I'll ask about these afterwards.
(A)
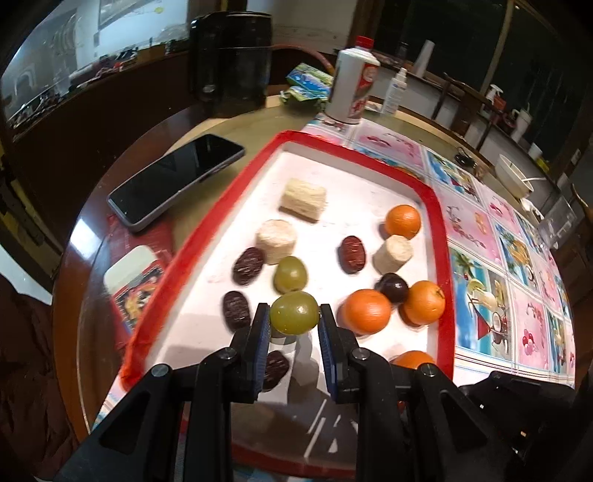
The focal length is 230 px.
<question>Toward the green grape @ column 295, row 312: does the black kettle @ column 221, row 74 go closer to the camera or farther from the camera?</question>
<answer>closer</answer>
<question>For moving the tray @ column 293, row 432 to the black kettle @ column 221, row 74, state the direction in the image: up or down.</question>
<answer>up</answer>
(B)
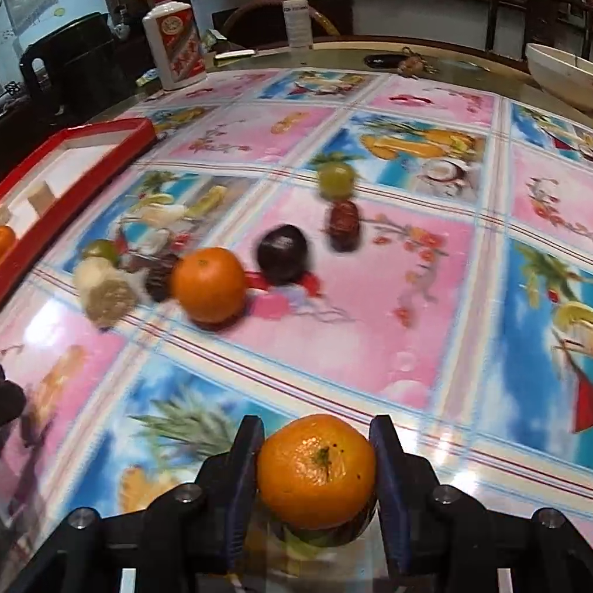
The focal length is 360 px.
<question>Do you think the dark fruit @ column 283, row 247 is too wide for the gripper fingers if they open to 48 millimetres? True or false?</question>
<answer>False</answer>
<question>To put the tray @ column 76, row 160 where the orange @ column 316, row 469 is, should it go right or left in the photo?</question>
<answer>right</answer>
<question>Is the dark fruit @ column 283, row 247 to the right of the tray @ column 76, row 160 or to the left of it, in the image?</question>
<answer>right</answer>
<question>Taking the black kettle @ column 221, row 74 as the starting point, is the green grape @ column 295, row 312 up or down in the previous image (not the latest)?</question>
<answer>down</answer>
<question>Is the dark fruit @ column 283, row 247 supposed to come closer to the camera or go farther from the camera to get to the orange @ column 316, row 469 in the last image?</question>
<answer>closer</answer>
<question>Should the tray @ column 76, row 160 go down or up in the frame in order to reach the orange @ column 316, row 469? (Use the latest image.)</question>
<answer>down</answer>
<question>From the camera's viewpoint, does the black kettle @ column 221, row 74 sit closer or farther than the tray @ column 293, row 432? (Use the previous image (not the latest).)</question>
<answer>farther</answer>
